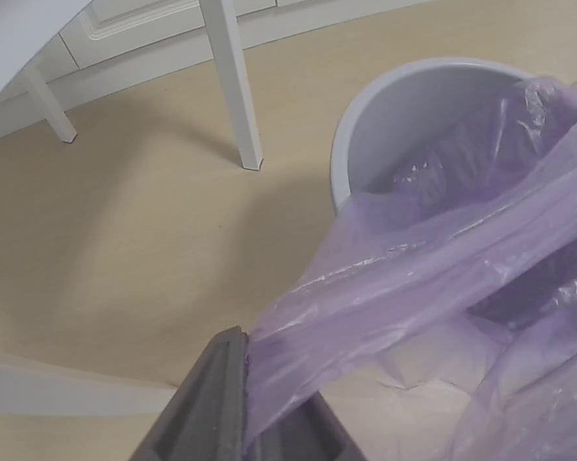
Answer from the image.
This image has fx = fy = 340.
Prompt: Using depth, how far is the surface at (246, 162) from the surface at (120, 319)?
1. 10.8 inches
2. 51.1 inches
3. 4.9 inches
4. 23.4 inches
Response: 1

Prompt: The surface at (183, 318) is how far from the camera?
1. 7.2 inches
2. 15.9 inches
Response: 2

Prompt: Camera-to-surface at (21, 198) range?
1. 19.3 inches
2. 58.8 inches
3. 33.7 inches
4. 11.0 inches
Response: 1

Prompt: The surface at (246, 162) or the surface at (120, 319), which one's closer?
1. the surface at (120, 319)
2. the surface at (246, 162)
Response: 1

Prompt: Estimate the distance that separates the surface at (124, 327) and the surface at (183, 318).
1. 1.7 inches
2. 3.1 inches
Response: 2

